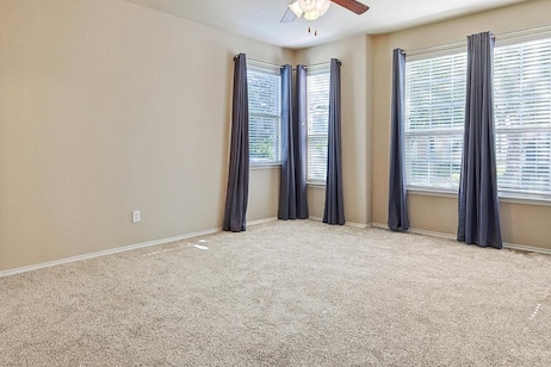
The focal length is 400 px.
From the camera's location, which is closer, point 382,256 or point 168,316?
point 168,316

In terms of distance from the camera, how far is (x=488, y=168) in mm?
4257

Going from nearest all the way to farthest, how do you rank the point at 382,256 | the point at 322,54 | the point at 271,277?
1. the point at 271,277
2. the point at 382,256
3. the point at 322,54

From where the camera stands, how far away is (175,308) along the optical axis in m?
2.76

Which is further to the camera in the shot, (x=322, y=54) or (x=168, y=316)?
(x=322, y=54)

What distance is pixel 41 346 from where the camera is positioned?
226 cm

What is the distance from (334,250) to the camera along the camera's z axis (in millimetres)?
4232

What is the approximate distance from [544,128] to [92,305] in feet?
14.5

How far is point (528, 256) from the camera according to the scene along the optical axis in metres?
3.98

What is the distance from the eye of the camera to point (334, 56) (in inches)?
222

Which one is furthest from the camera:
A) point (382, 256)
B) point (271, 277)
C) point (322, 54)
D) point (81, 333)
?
point (322, 54)

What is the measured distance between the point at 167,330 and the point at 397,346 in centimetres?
132

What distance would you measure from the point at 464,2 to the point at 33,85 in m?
4.31

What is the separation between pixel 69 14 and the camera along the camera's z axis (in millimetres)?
3711

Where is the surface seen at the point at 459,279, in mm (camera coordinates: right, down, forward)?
(1525, 787, 3314)

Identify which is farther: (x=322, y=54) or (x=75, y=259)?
(x=322, y=54)

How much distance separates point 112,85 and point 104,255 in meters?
1.74

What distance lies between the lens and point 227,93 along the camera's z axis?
17.0ft

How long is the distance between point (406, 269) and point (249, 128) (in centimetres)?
288

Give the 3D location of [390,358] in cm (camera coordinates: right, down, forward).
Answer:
(59, 89, 209)

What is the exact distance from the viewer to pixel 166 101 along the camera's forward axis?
14.9 ft

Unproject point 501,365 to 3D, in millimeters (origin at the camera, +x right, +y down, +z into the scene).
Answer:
(1127, 901, 2022)

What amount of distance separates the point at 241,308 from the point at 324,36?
3986mm
